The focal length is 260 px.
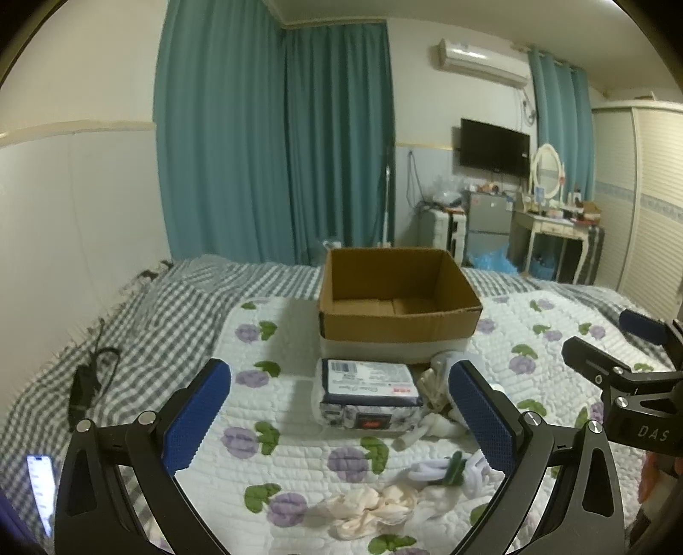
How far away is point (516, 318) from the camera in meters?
0.434

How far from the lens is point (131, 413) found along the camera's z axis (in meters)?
0.228

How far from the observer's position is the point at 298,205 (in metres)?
2.201

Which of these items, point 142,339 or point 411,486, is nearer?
point 411,486

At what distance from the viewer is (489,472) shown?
210 millimetres

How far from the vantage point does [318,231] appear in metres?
2.338

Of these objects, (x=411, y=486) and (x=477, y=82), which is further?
(x=477, y=82)

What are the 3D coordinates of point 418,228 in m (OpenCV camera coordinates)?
(0.686, -0.504, 2.160)

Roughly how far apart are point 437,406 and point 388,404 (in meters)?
0.102

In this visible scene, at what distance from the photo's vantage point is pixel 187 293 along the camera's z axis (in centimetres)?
46.1

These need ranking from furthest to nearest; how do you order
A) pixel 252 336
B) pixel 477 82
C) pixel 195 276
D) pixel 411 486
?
1. pixel 477 82
2. pixel 195 276
3. pixel 252 336
4. pixel 411 486

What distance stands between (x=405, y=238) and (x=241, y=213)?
1.438 metres

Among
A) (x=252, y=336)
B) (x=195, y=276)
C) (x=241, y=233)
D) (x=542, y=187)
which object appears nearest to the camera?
(x=252, y=336)

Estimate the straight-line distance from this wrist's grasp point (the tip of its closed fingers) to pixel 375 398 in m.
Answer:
0.156

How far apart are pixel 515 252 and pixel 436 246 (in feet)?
2.839

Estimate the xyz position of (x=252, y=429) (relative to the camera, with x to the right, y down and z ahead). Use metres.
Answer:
(-0.105, 0.173, 0.276)

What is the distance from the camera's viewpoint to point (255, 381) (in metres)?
0.333

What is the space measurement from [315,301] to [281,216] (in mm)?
1662

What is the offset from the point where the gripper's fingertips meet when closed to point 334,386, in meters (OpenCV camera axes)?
(-0.005, 0.069, 0.134)

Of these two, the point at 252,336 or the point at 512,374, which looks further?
the point at 252,336

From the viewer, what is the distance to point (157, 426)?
56 mm

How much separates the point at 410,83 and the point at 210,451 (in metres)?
2.525

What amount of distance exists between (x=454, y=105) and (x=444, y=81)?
0.820 ft

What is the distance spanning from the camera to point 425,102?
1734 mm

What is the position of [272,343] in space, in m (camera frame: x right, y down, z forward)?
(-0.108, 0.092, 0.414)

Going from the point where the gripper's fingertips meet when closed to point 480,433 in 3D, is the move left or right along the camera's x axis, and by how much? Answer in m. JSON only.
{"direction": "right", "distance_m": 0.049}

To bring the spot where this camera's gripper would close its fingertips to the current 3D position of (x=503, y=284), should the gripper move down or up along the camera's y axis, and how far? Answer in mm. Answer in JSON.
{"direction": "up", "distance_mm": 40}
